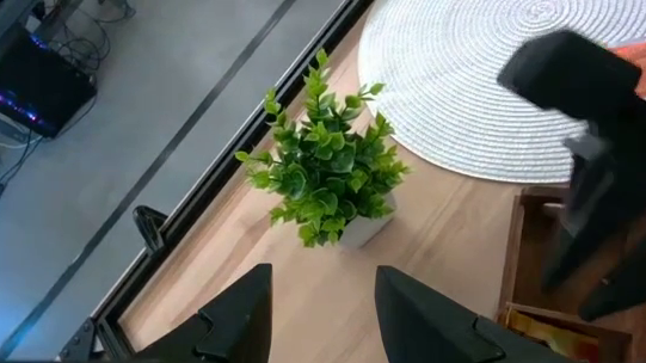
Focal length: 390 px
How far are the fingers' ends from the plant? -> around 16.4 cm
